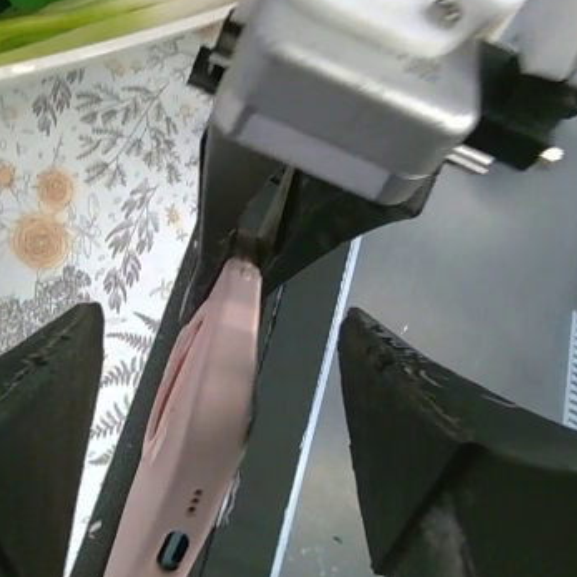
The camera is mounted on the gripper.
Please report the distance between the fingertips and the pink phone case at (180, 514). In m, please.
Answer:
0.044 m.
